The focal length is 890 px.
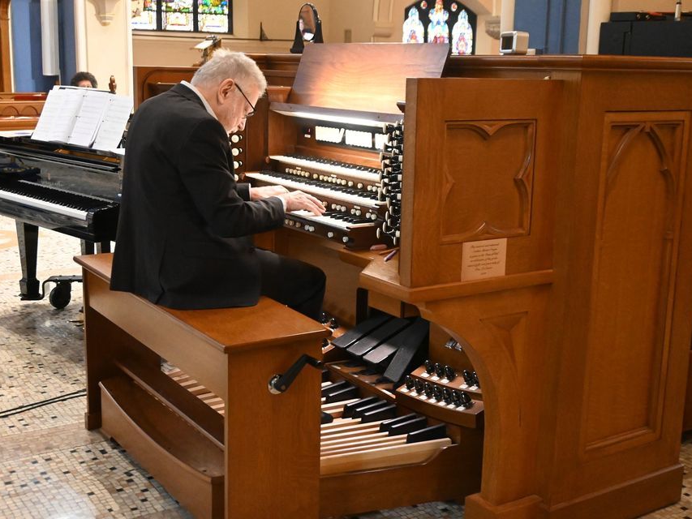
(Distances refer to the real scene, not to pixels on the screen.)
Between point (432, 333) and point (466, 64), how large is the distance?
39.6 inches

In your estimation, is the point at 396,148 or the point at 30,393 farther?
the point at 30,393

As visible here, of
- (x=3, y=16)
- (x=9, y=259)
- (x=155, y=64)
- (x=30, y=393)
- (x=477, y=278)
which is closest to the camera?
(x=477, y=278)

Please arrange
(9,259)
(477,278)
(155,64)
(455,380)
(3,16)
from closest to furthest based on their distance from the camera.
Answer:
(477,278) < (455,380) < (9,259) < (3,16) < (155,64)

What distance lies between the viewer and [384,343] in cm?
352

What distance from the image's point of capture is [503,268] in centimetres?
250

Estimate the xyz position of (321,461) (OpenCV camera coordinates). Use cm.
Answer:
(-7, 62, 273)

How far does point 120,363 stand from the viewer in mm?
3505

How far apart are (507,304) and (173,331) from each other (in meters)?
1.03

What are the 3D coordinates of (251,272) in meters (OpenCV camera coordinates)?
(-0.30, 0.04, 2.85)

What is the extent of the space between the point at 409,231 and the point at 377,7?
15.2 meters

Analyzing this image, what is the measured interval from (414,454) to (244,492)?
2.03ft

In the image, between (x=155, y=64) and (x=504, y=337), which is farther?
(x=155, y=64)

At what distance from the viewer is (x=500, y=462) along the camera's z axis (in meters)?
2.64

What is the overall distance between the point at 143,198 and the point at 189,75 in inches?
77.7

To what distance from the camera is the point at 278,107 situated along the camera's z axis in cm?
402

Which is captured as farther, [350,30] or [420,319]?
[350,30]

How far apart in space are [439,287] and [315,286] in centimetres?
101

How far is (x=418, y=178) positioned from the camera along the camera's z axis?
228 centimetres

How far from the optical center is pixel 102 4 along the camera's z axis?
1114 centimetres

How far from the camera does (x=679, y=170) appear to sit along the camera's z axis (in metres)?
2.75

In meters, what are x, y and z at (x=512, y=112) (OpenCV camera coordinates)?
(0.45, -0.40, 2.42)

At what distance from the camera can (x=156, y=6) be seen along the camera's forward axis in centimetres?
1686
